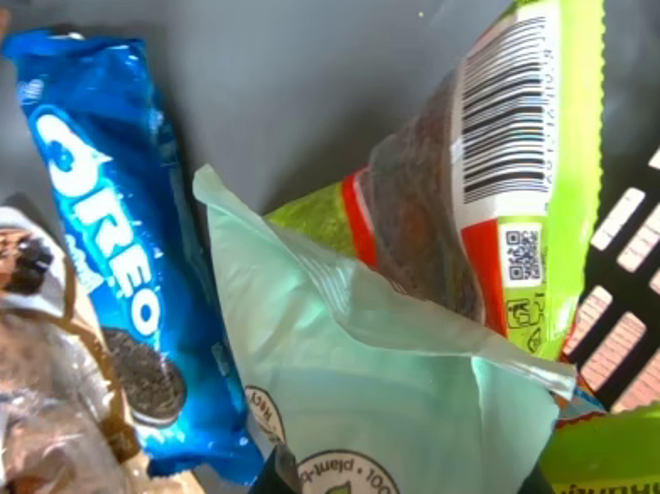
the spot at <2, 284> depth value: 0.250 m
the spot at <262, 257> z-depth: 0.079 m
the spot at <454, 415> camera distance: 0.064 m
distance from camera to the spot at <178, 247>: 0.224 m
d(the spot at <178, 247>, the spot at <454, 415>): 0.178 m
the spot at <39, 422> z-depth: 0.237 m
